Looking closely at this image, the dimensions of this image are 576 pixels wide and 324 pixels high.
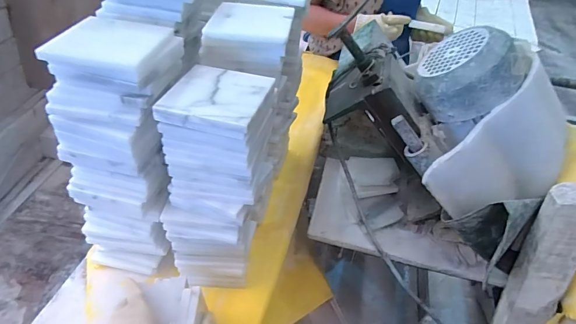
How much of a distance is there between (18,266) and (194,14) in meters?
1.11

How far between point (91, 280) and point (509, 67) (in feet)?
2.32

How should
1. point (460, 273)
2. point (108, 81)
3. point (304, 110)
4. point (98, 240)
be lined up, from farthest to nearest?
1. point (304, 110)
2. point (460, 273)
3. point (98, 240)
4. point (108, 81)

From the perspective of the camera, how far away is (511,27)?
6.580 ft

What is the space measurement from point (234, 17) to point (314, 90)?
0.57 meters

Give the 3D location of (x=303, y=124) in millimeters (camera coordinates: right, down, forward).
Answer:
(38, -91, 917)

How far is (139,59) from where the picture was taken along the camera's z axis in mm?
363

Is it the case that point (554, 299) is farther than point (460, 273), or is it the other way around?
point (460, 273)

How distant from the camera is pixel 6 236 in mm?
1237

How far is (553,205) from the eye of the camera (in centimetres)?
55.0

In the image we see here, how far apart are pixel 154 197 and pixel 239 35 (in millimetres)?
239

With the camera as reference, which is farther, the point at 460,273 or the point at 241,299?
the point at 460,273

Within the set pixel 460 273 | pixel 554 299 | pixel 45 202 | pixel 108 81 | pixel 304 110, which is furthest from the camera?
pixel 45 202

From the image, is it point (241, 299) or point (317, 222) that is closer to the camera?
point (241, 299)

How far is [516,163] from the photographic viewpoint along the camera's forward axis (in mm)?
600

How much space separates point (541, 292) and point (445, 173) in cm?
27.5

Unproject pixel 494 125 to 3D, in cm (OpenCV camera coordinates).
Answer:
(30.7, -5.4, 55.1)

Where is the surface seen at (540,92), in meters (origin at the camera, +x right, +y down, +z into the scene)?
(0.386, -0.106, 0.568)

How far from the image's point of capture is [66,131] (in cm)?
42.6

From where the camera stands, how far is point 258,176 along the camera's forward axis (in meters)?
0.48

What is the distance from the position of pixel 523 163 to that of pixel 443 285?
3.422 ft

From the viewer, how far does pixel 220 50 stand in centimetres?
44.8

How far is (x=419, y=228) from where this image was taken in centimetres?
78.0
